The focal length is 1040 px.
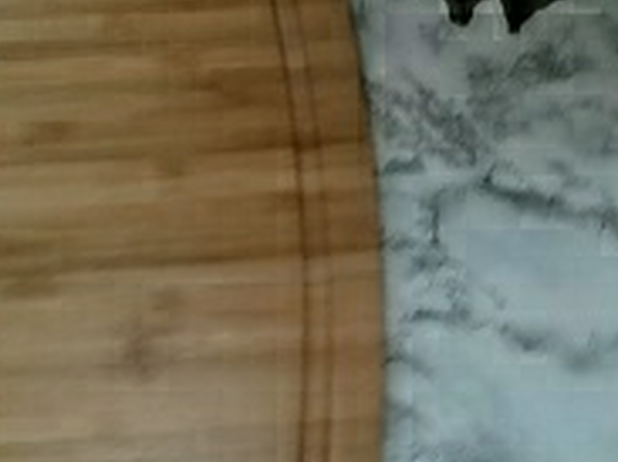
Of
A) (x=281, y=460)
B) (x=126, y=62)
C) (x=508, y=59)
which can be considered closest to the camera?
(x=281, y=460)

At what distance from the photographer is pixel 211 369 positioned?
1.095ft

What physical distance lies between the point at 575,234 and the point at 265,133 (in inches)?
4.50

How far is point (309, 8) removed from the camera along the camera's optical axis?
358 mm

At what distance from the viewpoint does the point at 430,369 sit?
0.353 m

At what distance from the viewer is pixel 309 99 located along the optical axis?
0.353 meters

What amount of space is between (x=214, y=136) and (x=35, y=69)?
2.56 inches

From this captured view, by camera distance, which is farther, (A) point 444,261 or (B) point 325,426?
(A) point 444,261

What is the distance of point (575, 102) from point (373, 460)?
147 millimetres

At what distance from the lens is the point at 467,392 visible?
1.155ft

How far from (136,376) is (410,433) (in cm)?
9.2

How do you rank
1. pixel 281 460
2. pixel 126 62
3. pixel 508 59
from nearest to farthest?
1. pixel 281 460
2. pixel 126 62
3. pixel 508 59

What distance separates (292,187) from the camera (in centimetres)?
34.6

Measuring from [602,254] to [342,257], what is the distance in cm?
9.3

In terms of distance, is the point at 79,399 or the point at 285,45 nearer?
the point at 79,399

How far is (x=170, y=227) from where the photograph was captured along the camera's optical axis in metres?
0.342

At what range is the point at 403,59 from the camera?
0.375m

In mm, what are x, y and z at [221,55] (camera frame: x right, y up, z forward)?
(-30, 60, 354)

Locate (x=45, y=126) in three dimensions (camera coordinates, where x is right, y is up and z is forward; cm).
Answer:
(-8.8, 3.5, 34.7)

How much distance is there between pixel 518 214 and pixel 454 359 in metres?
0.056

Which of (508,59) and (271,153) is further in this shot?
(508,59)

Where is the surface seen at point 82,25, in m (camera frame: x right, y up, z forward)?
(-0.077, 0.071, 0.354)

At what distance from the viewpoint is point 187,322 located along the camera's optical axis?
1.104 feet
